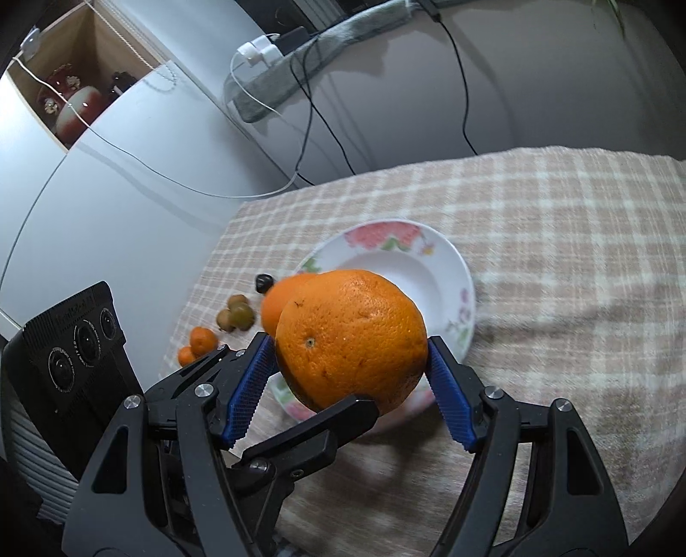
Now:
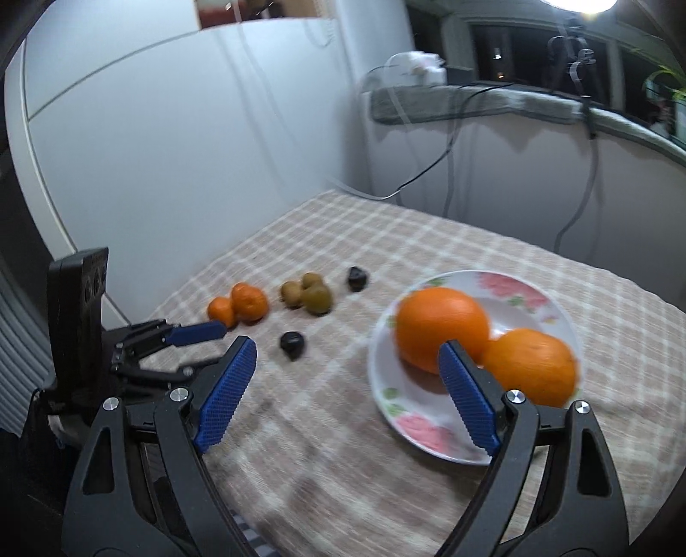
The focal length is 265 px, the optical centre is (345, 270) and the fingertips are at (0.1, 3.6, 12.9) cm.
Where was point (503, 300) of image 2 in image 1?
[377, 249]
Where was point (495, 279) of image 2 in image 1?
[363, 231]
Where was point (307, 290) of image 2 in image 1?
[231, 313]
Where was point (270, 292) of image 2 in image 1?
[215, 325]
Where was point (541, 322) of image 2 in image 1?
[420, 256]
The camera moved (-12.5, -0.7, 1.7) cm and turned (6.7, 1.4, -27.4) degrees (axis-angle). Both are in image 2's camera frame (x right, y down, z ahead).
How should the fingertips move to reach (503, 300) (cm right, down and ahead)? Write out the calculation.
Same point in image 1: (377, 249)
Lens distortion: too large to triangulate
Depth ≈ 21.4 cm
Right of the camera ≈ 14.8 cm
Down from the camera ≈ 2.8 cm
Offset = (right, down, depth) - fingertips = (14.8, 2.8, 21.4) - (0.1, 3.6, 12.9) = (14.7, -0.8, 8.5) cm
Would the fingertips close on that exact spot? no
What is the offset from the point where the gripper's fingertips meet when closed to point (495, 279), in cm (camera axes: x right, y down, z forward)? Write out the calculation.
Same point in image 1: (363, 231)
Lens distortion: too large to triangulate
Depth ≈ 22.3 cm
Right of the camera ≈ 14.4 cm
Down from the camera ≈ 0.9 cm
Offset = (right, down, depth) - fingertips = (14.4, 0.9, 22.3) - (0.1, 3.6, 12.9) = (14.3, -2.7, 9.4) cm
Would the fingertips close on that exact spot? no
